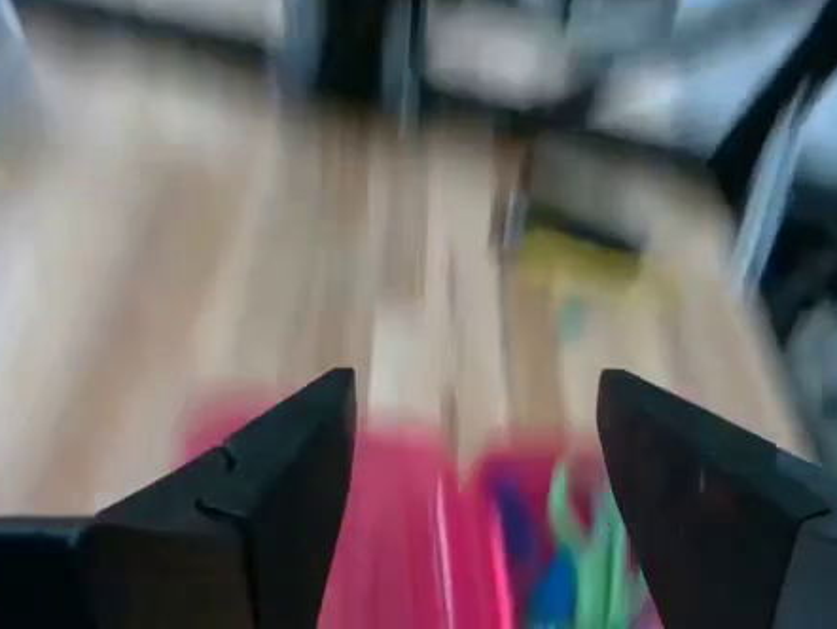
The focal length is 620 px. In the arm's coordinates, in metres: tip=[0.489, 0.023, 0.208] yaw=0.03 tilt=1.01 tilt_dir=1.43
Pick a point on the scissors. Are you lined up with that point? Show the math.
Scissors: pixel (582, 552)
Spot straight below the gripper: (327, 620)
Error right in the image ≈ 0.140 m
Error up in the image ≈ 0.040 m
Image right, in the arm's axes = (cos(yaw), sin(yaw)) = (cos(0.03), sin(0.03)) = (1.000, 0.030)
Image up, in the arm's axes = (-sin(yaw), cos(yaw)) = (-0.030, 1.000)
Move = error right × image right + error up × image up = 0.140 × (1.000, 0.030) + 0.040 × (-0.030, 1.000) = (0.139, 0.044) m
New position = tip + move = (0.489, 0.023) + (0.139, 0.044) = (0.628, 0.067) m
Distance to move = √(0.139² + 0.044²) = 0.146 m
Lined up (within 0.02 m)? 0.146 ≥ 0.02, so no
